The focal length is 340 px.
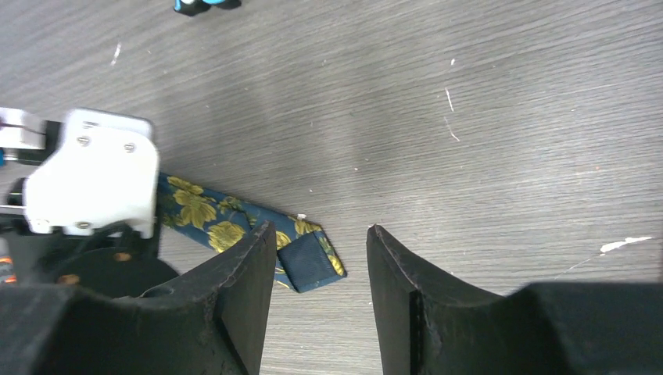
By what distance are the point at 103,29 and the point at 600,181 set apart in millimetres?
434

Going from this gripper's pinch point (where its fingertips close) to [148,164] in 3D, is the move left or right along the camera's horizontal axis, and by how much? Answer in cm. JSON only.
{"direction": "left", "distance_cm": 8.9}

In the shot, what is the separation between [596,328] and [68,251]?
230 mm

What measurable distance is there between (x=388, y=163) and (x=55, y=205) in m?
0.209

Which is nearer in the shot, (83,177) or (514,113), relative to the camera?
(83,177)

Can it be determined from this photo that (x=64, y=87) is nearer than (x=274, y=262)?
No

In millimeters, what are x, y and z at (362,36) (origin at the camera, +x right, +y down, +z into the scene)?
(25, -113, 245)

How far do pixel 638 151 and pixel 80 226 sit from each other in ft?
1.072

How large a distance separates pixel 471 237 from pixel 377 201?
0.075m

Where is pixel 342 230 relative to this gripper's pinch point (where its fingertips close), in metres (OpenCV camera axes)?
(0.016, 0.015, 0.139)

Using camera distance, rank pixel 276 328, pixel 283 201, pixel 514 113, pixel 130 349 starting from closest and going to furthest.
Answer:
pixel 130 349, pixel 514 113, pixel 283 201, pixel 276 328

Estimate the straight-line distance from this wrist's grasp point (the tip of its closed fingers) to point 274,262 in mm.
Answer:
24

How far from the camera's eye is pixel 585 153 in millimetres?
217

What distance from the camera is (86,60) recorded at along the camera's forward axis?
34.0 cm

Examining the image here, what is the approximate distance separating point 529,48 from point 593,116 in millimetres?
58

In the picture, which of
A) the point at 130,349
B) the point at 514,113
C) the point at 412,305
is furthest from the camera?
the point at 514,113

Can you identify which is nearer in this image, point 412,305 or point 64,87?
point 412,305

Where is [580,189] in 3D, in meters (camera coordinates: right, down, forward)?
(0.168, -0.002, 0.222)

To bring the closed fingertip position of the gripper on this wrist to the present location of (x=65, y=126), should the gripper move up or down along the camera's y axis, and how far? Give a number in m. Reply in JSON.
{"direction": "up", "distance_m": 0.049}

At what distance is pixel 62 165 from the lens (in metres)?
0.159

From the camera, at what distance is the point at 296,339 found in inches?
13.16

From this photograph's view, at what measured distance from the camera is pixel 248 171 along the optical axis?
0.306 metres

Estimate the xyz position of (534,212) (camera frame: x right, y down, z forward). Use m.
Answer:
(0.145, 0.014, 0.235)

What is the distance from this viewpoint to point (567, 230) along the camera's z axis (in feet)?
0.757

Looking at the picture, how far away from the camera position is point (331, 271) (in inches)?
11.67

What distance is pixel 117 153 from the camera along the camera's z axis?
16.7 centimetres

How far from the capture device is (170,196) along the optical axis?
0.330 meters
